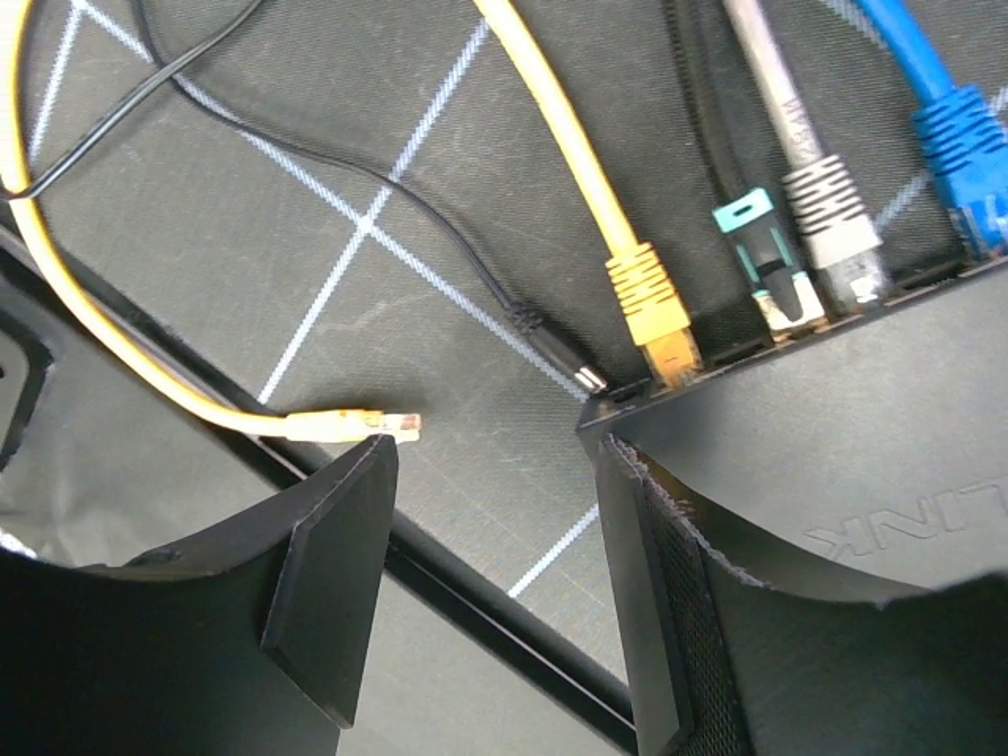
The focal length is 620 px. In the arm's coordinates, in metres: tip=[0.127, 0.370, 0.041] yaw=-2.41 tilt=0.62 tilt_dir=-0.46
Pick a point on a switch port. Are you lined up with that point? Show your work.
Switch port: at (723, 358)
Going straight down, the gripper lands at: (525, 406)
Offset right in the image ≈ 0.053 m
Offset up in the image ≈ 0.021 m
Image right, in the arm's axes = (cos(yaw), sin(yaw)) = (cos(-2.41), sin(-2.41)) = (-0.744, -0.668)
Image up, in the arm's axes = (-sin(yaw), cos(yaw)) = (0.668, -0.744)
Move = offset right × image right + offset up × image up = 0.053 × (-0.744, -0.668) + 0.021 × (0.668, -0.744) = (-0.025, -0.051) m
Goal = tip + move = (0.127, 0.370) + (-0.025, -0.051) = (0.102, 0.319) m
Length of the move = √((-0.025)² + (-0.051)²) = 0.057 m
Lined up (within 0.02 m)? 0.057 ≥ 0.02, so no
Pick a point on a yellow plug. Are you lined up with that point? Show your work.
Yellow plug: at (649, 300)
Going straight down, the gripper lands at: (525, 406)
Offset right in the image ≈ 0.033 m
Offset up in the image ≈ 0.036 m
Image right, in the arm's axes = (cos(yaw), sin(yaw)) = (cos(-2.41), sin(-2.41)) = (-0.744, -0.668)
Image up, in the arm's axes = (-sin(yaw), cos(yaw)) = (0.668, -0.744)
Move = offset right × image right + offset up × image up = 0.033 × (-0.744, -0.668) + 0.036 × (0.668, -0.744) = (-0.001, -0.049) m
Goal = tip + move = (0.127, 0.370) + (-0.001, -0.049) = (0.126, 0.321) m
Length of the move = √((-0.001)² + (-0.049)²) = 0.049 m
Lined up (within 0.02 m)? 0.049 ≥ 0.02, so no
